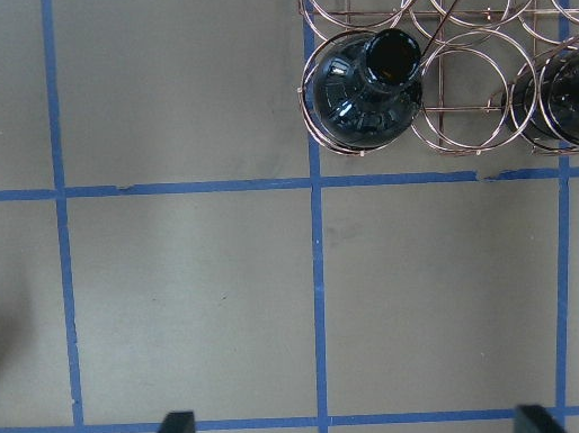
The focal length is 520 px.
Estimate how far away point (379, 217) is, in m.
0.50
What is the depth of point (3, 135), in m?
0.49
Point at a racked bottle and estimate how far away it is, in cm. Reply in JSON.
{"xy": [368, 81], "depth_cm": 24.2}
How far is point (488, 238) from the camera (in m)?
0.50
